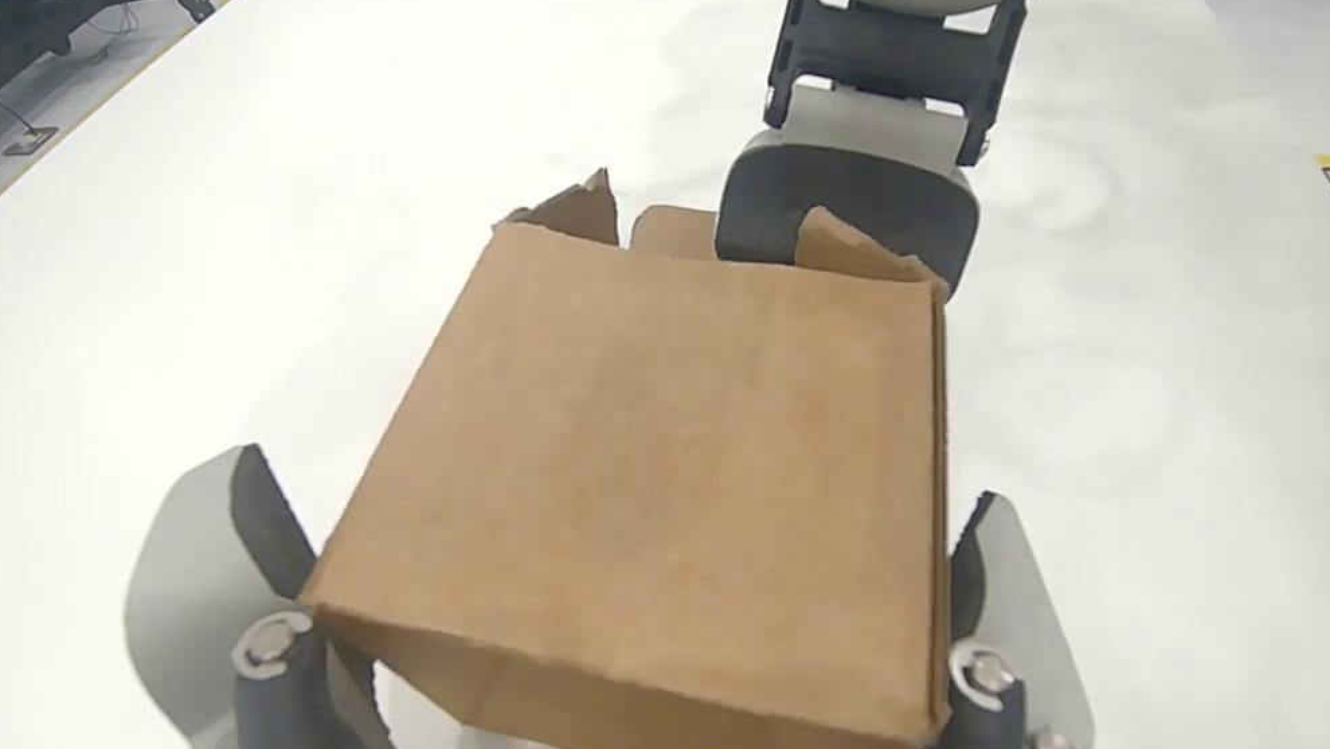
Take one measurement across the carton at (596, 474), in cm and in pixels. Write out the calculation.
Actual span ~ 8.0 cm
Opposite edges: (392, 422), (945, 564)
Apparent span = sqrt((945 - 392)**2 + (564 - 422)**2) = 571 px
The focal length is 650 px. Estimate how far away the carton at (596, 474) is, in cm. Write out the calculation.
Depth = focal length * actual span / apparent span = 650 * 8.0 / 571 = 9.1 cm
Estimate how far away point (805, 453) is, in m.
0.09
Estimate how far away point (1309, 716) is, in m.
0.14
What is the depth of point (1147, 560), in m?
0.16
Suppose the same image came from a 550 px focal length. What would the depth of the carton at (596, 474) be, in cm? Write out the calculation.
Depth = focal length * actual span / apparent span = 550 * 8.0 / 571 = 7.7 cm
